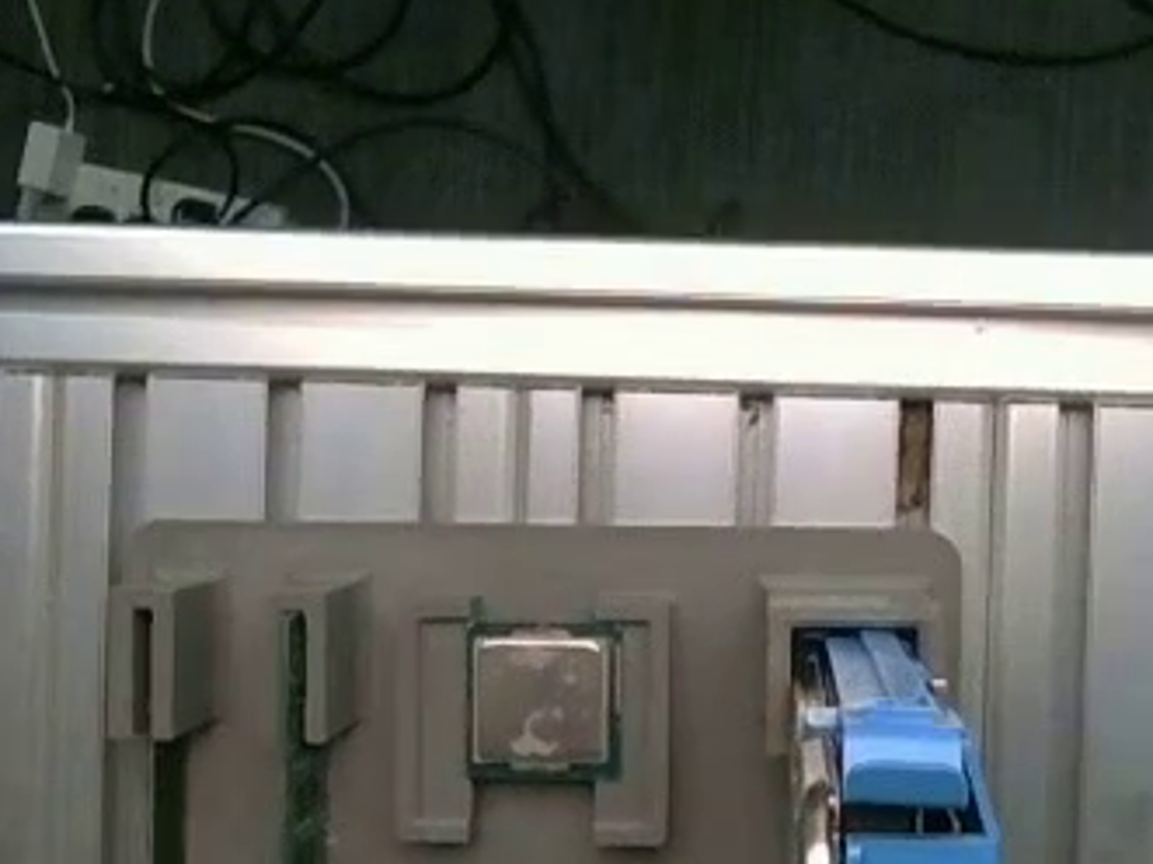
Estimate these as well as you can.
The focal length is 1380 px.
Query: Determine the physical width of the square silver chip seen at column 538, row 674.
Result: About 1.3 in across.
Query: What distance separates the square silver chip seen at column 538, row 674 from the camera?
Result: Its depth is about 12.7 in.
